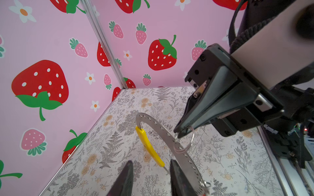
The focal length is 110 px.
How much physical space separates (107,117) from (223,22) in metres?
0.706

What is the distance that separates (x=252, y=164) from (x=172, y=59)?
540mm

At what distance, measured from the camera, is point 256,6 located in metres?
0.136

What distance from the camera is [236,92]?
10.7 cm

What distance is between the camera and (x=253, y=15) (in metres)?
0.139

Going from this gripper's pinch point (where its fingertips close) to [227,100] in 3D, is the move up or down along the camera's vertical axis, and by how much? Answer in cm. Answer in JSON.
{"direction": "up", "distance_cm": 5.3}

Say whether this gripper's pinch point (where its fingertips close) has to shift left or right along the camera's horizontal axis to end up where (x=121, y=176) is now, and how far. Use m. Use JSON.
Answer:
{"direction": "left", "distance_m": 0.019}

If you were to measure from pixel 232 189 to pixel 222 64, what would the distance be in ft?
1.064

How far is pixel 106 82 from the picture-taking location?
72.5 cm

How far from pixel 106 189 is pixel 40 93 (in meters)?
0.418

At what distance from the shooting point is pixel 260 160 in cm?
30.9

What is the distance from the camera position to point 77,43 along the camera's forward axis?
0.550 meters

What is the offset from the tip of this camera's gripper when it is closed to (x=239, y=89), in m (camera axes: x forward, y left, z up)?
(0.013, -0.086, 0.063)

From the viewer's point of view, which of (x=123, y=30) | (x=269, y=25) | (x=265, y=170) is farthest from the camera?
(x=123, y=30)

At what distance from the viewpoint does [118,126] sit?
549 mm

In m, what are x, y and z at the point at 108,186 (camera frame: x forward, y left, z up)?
(0.361, 0.143, -0.259)

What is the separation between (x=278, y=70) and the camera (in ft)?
0.308

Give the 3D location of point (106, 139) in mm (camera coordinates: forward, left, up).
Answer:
(512, 214, -159)

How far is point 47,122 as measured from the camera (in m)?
0.444

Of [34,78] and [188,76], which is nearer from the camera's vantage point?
[188,76]

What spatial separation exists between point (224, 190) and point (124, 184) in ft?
1.131

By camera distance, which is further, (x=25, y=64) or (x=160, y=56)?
(x=160, y=56)

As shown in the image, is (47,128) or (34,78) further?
(47,128)

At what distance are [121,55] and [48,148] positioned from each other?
581 mm

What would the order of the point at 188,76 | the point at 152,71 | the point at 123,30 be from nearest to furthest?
1. the point at 188,76
2. the point at 123,30
3. the point at 152,71

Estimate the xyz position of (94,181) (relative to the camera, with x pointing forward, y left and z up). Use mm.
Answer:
(385, 204, -260)

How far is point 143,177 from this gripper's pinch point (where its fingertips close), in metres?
0.315
